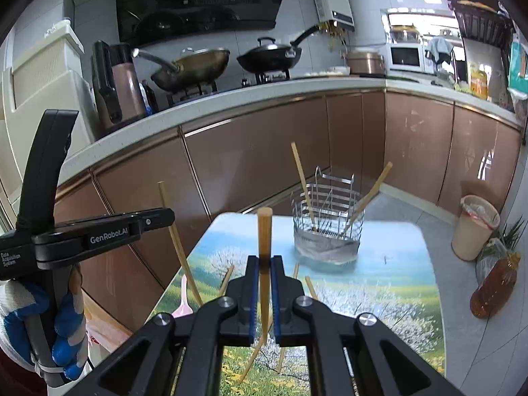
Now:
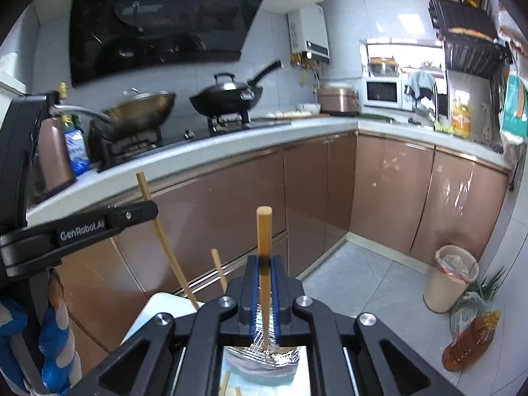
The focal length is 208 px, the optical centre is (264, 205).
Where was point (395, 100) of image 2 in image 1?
[418, 65]
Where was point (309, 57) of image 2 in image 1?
[335, 25]
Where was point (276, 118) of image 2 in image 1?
[313, 77]
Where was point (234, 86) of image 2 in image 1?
[277, 47]
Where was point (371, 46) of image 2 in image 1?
[392, 15]
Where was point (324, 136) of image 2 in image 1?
[357, 89]
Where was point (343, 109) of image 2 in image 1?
[370, 71]
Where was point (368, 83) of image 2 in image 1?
[392, 48]
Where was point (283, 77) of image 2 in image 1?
[313, 43]
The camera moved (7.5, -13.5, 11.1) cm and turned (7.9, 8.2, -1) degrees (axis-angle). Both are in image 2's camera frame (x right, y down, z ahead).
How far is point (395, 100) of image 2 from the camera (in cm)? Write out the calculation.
Same point in image 1: (418, 65)
Lens distortion: too large to triangulate
Depth ≈ 112.9 cm
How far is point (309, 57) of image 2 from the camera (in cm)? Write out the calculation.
Same point in image 1: (335, 25)
Lens distortion: too large to triangulate
Depth ≈ 118.2 cm
